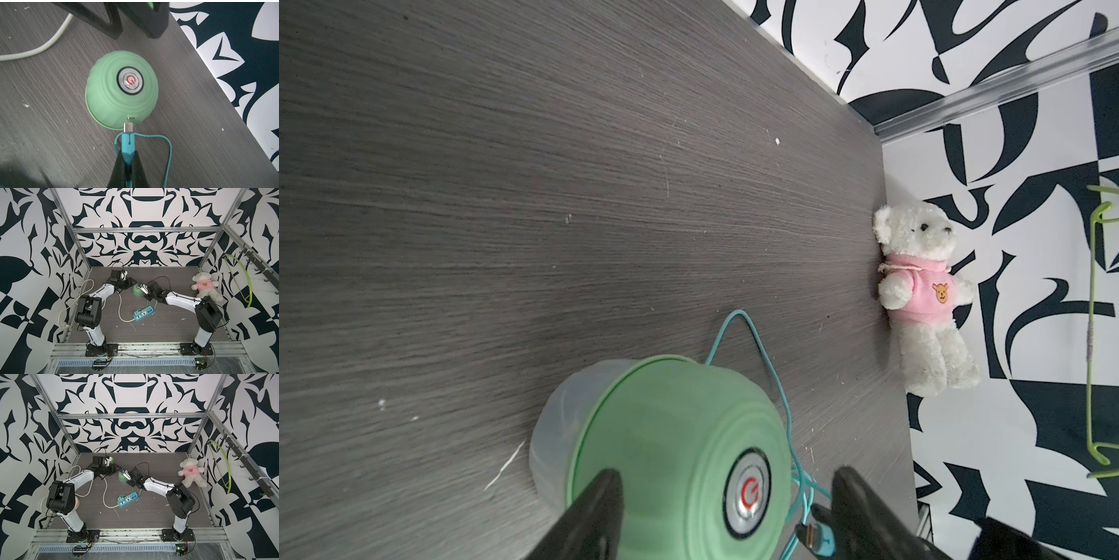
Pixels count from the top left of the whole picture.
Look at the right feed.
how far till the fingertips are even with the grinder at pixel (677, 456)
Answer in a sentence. Along where the gripper points, the separation between its tips and the grinder at pixel (677, 456) is 16 mm.
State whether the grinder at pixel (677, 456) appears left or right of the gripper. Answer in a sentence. With the gripper as reference, the grinder at pixel (677, 456) sits to the left.
